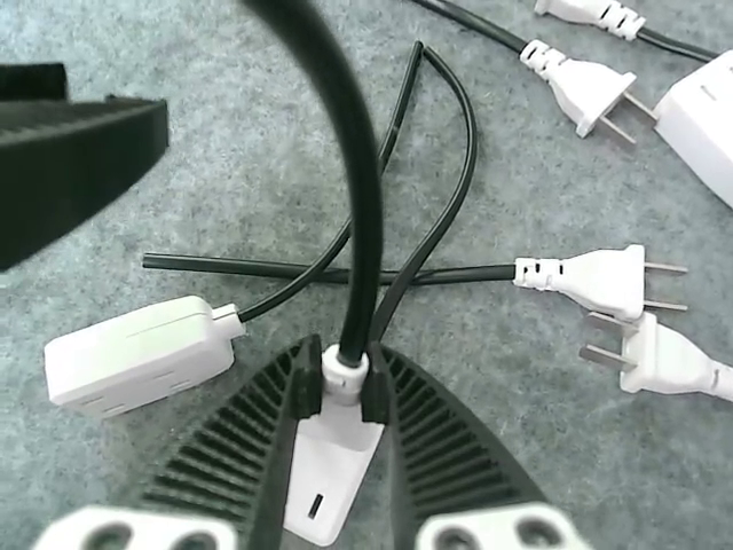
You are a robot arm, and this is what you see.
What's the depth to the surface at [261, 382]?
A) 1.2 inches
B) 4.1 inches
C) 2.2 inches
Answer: B
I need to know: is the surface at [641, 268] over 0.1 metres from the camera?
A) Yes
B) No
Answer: A
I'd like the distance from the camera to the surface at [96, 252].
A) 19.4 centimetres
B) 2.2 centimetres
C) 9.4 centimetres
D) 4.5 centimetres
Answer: A
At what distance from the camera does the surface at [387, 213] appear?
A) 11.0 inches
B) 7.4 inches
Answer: B
